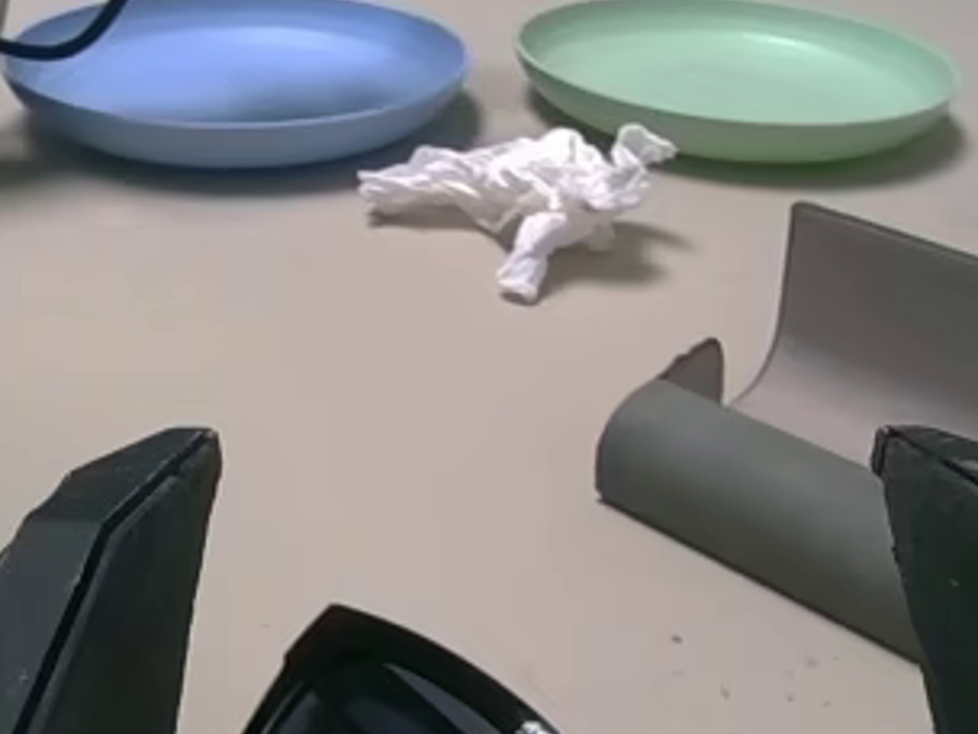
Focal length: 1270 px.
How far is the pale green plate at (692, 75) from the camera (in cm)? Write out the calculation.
Actual span ≈ 18.0 cm
Endpoints: (524, 60), (950, 99)
Span in the image = √((950 − 524)² + (99 − 60)²) = 428 px
Distance from the camera = focal length × actual span / span in the image = 1270 × 18.0 / 428 = 53.4 cm
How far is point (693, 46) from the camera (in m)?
0.606
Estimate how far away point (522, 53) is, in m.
0.527
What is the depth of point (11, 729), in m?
0.081
